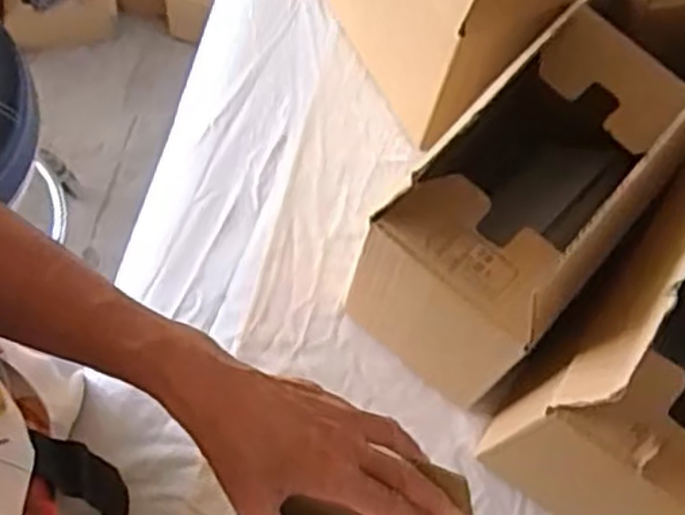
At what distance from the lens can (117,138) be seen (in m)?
1.524

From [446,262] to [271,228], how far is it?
0.707ft

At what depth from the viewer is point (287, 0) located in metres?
0.844

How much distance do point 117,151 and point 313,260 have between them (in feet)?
2.918

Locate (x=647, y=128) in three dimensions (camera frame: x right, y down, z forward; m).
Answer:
(0.206, -0.085, 0.621)

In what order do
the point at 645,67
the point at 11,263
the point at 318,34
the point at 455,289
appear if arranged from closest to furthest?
the point at 11,263 < the point at 455,289 < the point at 645,67 < the point at 318,34

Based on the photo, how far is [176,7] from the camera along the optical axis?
150.3cm

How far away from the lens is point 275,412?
40.3 centimetres

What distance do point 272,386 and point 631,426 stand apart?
23.5 cm

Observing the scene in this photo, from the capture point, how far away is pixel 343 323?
2.323 feet

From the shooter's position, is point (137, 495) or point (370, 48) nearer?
point (137, 495)

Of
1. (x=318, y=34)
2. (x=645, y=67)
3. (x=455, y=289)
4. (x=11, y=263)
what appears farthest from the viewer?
(x=318, y=34)

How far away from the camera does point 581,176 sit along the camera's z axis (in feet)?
2.293

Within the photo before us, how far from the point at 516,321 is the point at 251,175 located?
0.306 metres

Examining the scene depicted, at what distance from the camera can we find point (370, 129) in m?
0.781

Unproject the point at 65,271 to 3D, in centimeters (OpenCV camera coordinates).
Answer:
(-12.9, 0.7, 38.7)

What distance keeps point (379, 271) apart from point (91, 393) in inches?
10.05

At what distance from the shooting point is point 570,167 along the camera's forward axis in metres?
0.702

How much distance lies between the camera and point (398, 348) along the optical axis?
682mm

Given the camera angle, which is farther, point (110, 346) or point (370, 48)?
point (370, 48)

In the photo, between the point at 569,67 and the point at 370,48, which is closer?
the point at 569,67

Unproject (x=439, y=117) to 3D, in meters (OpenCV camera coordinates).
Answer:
(0.075, -0.109, 0.707)

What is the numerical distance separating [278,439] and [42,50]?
130.2 centimetres
